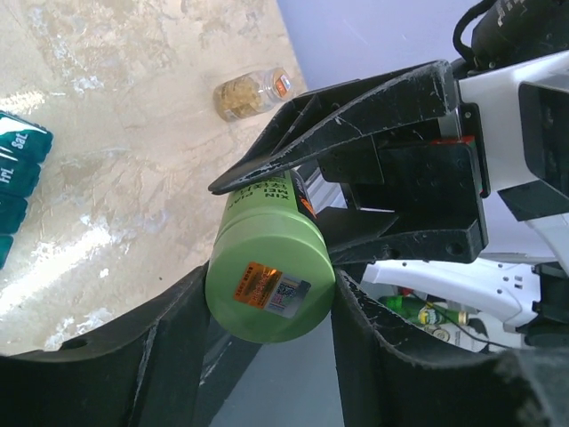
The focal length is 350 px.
Question: How far away does the green plastic bottle at (x=269, y=280) sit from the point where this was shot?
Answer: about 13 cm

Question: What's the grasp width for the small tan bottle at (x=250, y=95)?
Answer: about 5 cm

Question: How long is the small tan bottle at (x=250, y=95)?
Answer: about 10 cm

Question: Range to the small tan bottle at (x=250, y=95)?
Answer: about 42 cm

Question: Tell me the distance between the small tan bottle at (x=250, y=95) and the green plastic bottle at (x=269, y=280).
Answer: about 34 cm

